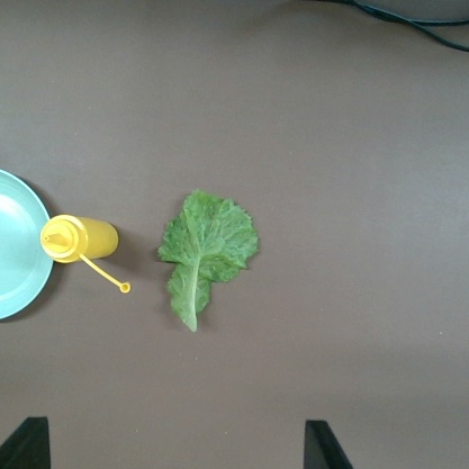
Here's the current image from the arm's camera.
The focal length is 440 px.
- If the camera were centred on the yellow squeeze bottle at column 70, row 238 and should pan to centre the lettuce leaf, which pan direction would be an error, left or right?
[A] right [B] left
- B
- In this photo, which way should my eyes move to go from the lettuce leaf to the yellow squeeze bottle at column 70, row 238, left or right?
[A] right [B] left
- B
